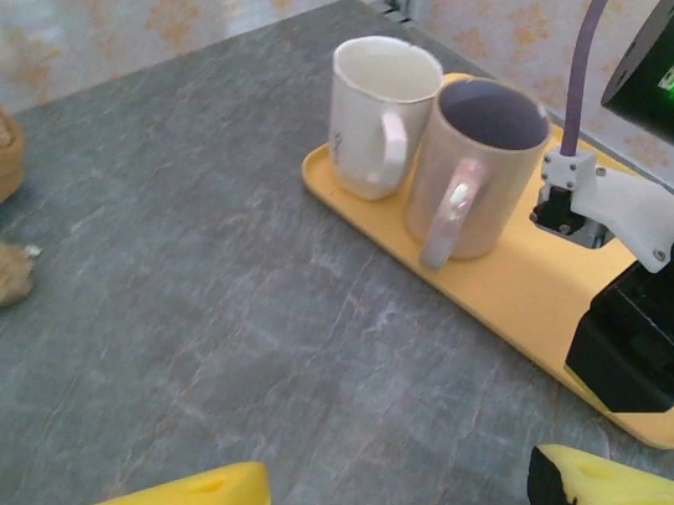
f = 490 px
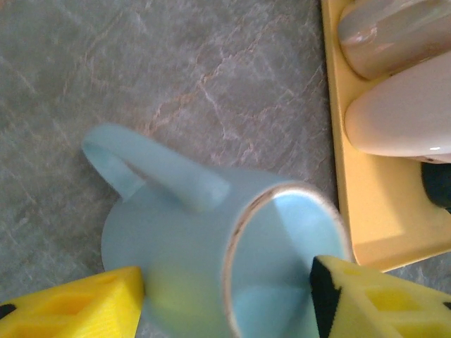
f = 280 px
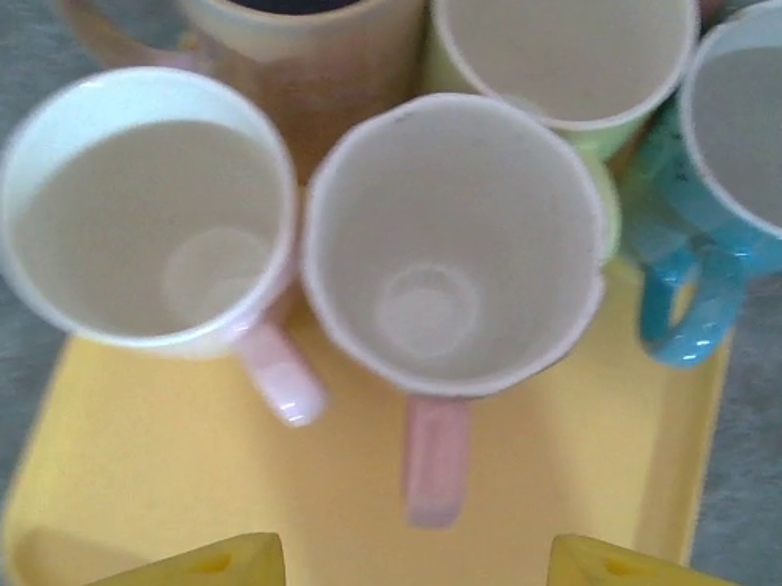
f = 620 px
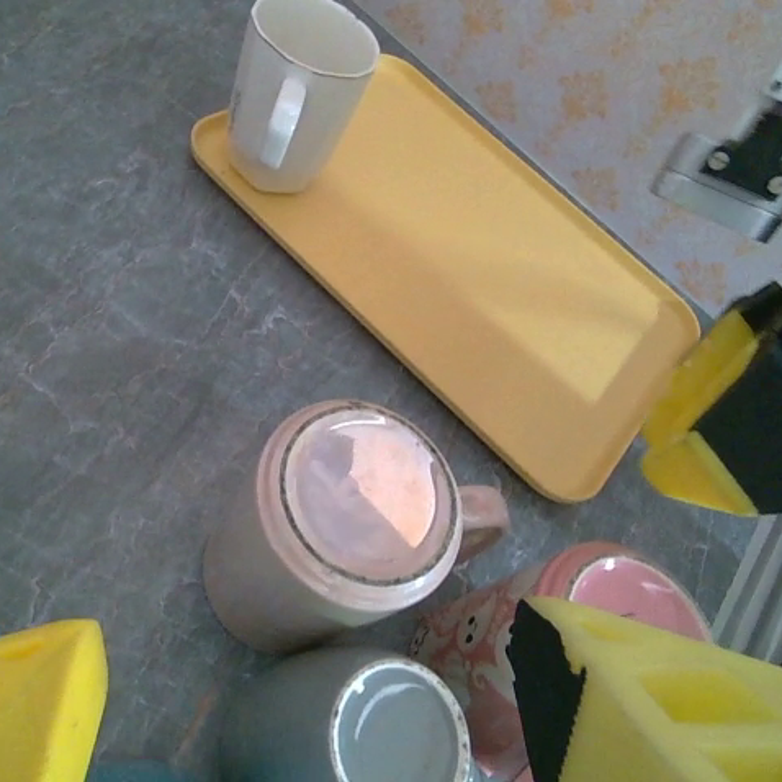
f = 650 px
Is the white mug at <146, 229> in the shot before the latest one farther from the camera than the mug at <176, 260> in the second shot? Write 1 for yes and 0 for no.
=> 1
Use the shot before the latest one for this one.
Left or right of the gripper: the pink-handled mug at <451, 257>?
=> right
